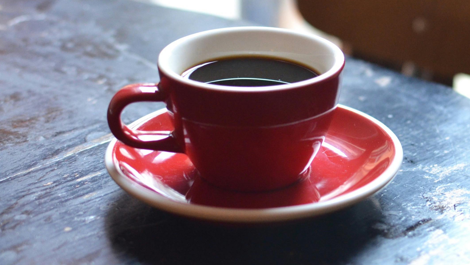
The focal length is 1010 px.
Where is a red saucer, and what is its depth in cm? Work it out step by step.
Position in the image: (312, 195)
Opposite edges: (117, 181), (399, 164)
Size in the image = √((399 - 117)² + (181 - 164)²) = 283 px
Real size ≈ 13.8 cm
Depth = focal length × real size / size in the image = 1010 × 13.8 / 283 = 49.3 cm
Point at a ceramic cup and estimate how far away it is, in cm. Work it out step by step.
Position in the image: (240, 114)
Opposite edges: (107, 117), (335, 100)
Size in the image = √((335 - 107)² + (117 - 100)²) = 229 px
Real size ≈ 10.8 cm
Depth = focal length × real size / size in the image = 1010 × 10.8 / 229 = 47.6 cm
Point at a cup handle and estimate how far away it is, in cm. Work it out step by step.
Position in the image: (130, 134)
Opposite edges: (119, 90), (165, 152)
Size in the image = √((165 - 119)² + (152 - 90)²) = 77 px
Real size ≈ 3.8 cm
Depth = focal length × real size / size in the image = 1010 × 3.8 / 77 = 49.8 cm
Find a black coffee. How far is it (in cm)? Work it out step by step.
Position in the image: (249, 72)
Opposite edges: (183, 73), (314, 72)
Size in the image = √((314 - 183)² + (73 - 72)²) = 131 px
Real size ≈ 6.7 cm
Depth = focal length × real size / size in the image = 1010 × 6.7 / 131 = 51.7 cm
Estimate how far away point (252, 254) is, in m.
0.453
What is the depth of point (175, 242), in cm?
46.1
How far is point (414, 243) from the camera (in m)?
0.464
